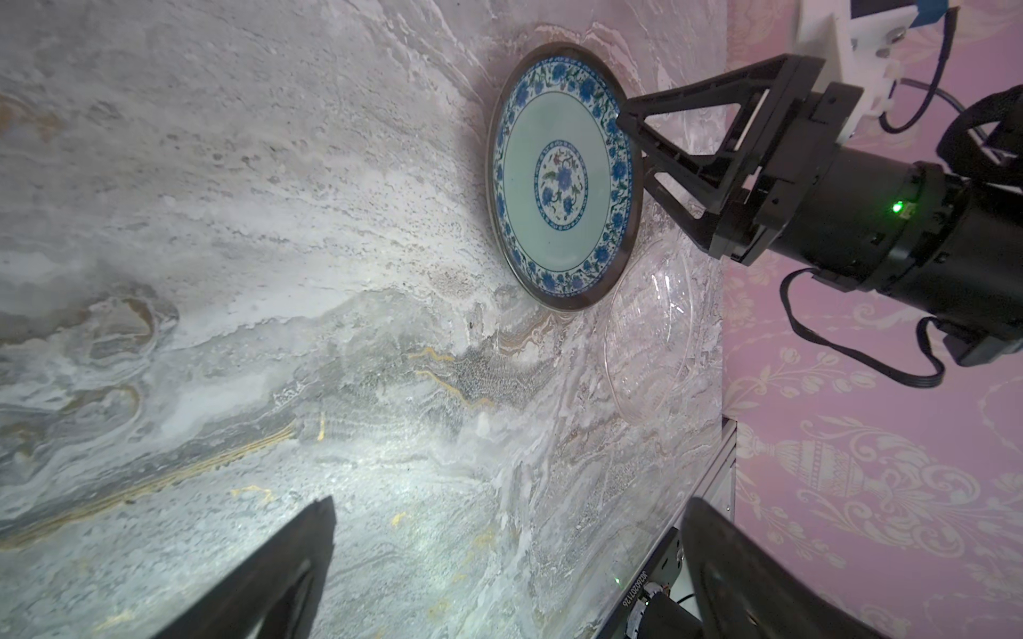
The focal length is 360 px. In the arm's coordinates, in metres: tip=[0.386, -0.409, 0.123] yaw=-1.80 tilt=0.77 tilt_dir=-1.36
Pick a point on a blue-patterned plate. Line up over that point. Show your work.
Blue-patterned plate: pixel (562, 161)
Going straight down, the gripper lands at: (357, 397)
Error right in the image ≈ 0.141 m
Error up in the image ≈ 0.120 m
Image right, in the arm's axes = (cos(yaw), sin(yaw)) = (cos(-1.80), sin(-1.80)) = (-0.227, -0.974)
Image up, in the arm's axes = (-sin(yaw), cos(yaw)) = (0.974, -0.227)
Move = error right × image right + error up × image up = 0.141 × (-0.227, -0.974) + 0.120 × (0.974, -0.227) = (0.085, -0.165) m
New position = tip + move = (0.386, -0.409) + (0.085, -0.165) = (0.471, -0.574) m
Length of the move = √(0.085² + (-0.165)²) = 0.186 m
Lined up before the move (within 0.02 m)? 0.186 ≥ 0.02, so no
